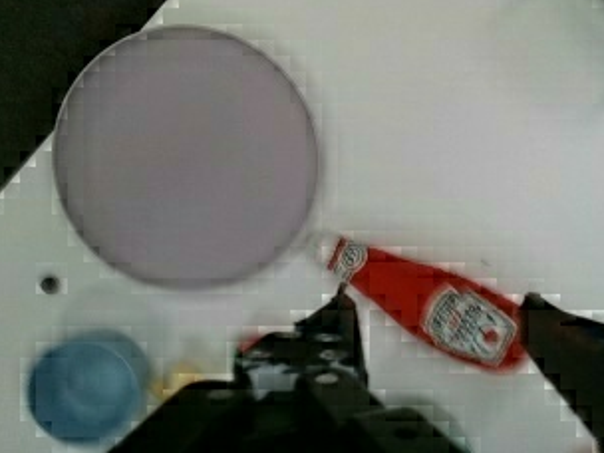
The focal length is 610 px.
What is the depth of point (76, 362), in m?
0.586
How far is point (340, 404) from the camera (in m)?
0.102
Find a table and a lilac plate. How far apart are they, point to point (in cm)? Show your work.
Table: pixel (487, 124), depth ≈ 60.9 cm
Lilac plate: pixel (187, 155), depth ≈ 59.7 cm
Gap across the image ≈ 29.6 cm
Depth gap = 60.9 - 59.7 = 1.2 cm
Distance = √(gap across the image² + depth gap²) = √(29.6² + 1.2²) = 29.6 cm
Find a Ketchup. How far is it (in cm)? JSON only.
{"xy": [430, 304], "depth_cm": 57.3}
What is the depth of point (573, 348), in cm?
15.2
